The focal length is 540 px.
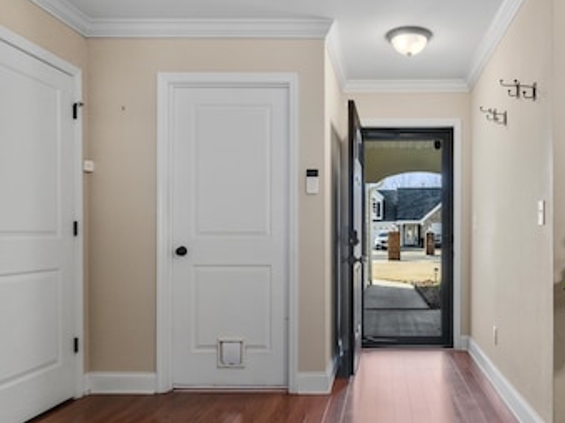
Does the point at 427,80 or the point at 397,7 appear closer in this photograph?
the point at 397,7

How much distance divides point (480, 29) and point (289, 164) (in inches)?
62.2

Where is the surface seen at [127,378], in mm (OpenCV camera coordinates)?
(-982, 1092, 3701)

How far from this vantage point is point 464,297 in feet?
15.3

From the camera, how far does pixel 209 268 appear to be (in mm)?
3681

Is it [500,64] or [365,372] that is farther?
[365,372]

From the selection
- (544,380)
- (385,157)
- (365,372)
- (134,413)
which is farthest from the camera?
(385,157)

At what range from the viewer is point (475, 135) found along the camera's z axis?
14.7 feet

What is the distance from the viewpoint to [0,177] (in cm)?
307

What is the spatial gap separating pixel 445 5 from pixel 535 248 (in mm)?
1618

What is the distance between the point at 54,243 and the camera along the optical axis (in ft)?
11.4

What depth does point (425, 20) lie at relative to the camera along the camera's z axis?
11.4 feet

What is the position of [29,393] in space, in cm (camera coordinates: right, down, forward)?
(-137, 101, 324)

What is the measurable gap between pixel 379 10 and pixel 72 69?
1.93 metres

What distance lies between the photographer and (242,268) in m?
3.65

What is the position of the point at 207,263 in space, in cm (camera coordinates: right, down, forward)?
(-47, 35, 368)

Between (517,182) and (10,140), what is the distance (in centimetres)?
276

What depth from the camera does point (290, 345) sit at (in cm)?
354

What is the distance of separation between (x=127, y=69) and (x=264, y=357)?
6.83 feet

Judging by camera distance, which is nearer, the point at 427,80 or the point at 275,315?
the point at 275,315

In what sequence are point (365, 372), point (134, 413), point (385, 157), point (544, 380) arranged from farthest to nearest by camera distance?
point (385, 157)
point (365, 372)
point (134, 413)
point (544, 380)

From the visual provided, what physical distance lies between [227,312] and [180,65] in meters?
1.64

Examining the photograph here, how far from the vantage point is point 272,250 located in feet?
11.9
